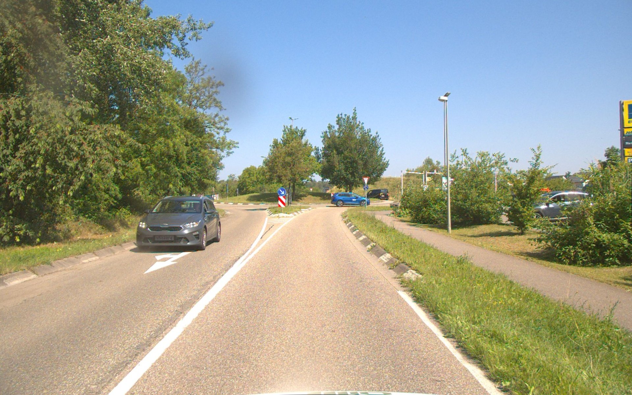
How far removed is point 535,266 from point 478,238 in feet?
29.3

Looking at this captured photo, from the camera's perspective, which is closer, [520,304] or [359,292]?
[520,304]

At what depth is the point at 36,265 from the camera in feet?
32.9

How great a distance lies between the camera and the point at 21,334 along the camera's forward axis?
18.7 feet

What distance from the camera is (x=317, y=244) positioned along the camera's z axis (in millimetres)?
16592

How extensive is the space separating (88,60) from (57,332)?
556 inches

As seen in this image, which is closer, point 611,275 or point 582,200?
point 611,275

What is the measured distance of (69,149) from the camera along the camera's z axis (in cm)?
1513

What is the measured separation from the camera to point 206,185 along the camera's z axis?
148 ft

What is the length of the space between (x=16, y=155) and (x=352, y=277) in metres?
10.8

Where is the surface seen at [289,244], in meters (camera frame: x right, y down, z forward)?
(-1.00, 1.49, 16.70)

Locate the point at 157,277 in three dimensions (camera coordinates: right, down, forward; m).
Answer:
(-2.96, 1.44, 9.60)

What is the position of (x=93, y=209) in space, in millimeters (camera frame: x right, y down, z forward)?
(-10970, 699, 25613)

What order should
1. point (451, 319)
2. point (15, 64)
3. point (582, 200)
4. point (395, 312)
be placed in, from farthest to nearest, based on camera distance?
point (15, 64) > point (582, 200) > point (395, 312) > point (451, 319)

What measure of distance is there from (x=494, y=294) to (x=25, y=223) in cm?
1369

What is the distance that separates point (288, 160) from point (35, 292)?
142 ft

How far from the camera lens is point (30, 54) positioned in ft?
49.7

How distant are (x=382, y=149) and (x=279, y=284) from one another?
63.7 m

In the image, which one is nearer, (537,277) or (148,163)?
(537,277)

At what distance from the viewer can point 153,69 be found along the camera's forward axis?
19.7 meters

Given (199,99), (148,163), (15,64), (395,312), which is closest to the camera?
(395,312)

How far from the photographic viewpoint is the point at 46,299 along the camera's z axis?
303 inches

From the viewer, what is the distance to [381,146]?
231 feet
